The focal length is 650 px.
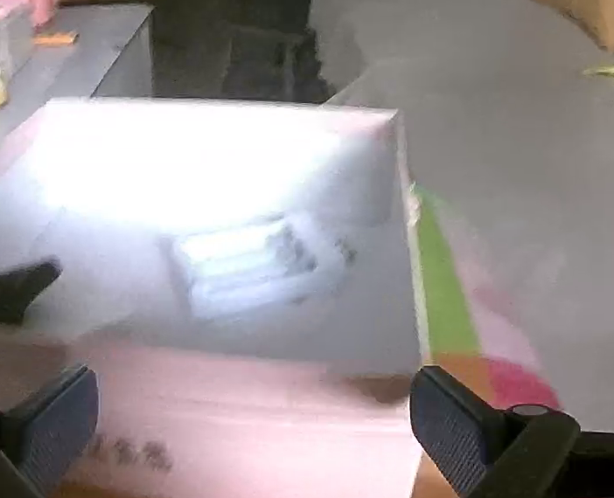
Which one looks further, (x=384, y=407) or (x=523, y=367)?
(x=523, y=367)

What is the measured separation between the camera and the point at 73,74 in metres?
0.976

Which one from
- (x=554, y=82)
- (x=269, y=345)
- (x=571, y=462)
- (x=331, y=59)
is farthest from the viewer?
(x=331, y=59)

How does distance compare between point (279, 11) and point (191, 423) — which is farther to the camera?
point (279, 11)

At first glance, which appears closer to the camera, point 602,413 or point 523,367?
point 523,367

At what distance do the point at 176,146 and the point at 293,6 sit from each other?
188.8cm

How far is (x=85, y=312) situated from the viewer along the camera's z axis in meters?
0.280

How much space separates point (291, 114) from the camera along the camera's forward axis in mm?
330

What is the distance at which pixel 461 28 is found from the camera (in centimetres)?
113.6

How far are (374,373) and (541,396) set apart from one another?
128mm

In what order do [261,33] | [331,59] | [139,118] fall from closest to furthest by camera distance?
1. [139,118]
2. [331,59]
3. [261,33]

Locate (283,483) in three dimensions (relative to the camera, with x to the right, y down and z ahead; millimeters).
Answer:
(-6, 73, 193)

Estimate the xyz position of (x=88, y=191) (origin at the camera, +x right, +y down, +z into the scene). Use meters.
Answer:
(-0.120, -0.031, 0.347)

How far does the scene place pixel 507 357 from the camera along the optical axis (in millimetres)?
278

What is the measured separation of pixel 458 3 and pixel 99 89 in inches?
31.05

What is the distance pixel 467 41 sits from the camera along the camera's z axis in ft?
3.511

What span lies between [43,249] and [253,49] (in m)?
1.812

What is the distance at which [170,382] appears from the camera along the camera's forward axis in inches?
6.93

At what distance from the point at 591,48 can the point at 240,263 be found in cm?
101.4

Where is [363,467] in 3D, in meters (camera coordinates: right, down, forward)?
(0.017, 0.065, 0.187)

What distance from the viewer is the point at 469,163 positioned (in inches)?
24.46

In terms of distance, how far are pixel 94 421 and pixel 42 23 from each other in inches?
50.43

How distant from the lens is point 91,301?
287mm
